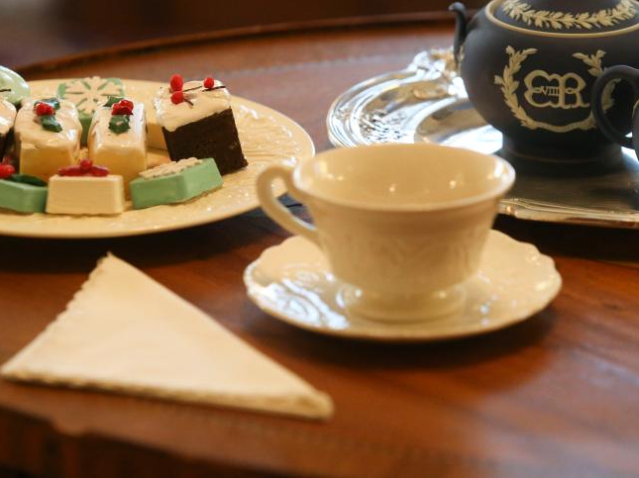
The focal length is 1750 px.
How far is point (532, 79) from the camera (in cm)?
97.3
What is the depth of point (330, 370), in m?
0.78
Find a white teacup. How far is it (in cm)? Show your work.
Pixel: (394, 221)
Edge pixels: (260, 199), (485, 235)
Size in pixels = √((485 − 260)² + (235 − 199)²) = 228 px
Actual size ≈ 10.4 cm
Distance = focal length × actual size ÷ size in pixels = 1750 × 10.4 ÷ 228 = 79.8 cm
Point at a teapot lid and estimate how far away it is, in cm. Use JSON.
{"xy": [569, 5], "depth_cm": 97.8}
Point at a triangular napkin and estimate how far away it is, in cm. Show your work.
Pixel: (158, 349)
Edge pixels: (51, 326), (330, 400)
Size in pixels = √((330 − 51)² + (400 − 326)²) = 289 px
Actual size ≈ 12.8 cm
Distance = focal length × actual size ÷ size in pixels = 1750 × 12.8 ÷ 289 = 77.5 cm
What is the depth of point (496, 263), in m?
0.85
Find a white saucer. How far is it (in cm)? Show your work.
Pixel: (328, 314)
Edge pixels: (251, 293), (557, 293)
Size in pixels = 557 − 251 = 306 px
Actual size ≈ 14.4 cm
Distance = focal length × actual size ÷ size in pixels = 1750 × 14.4 ÷ 306 = 82.4 cm
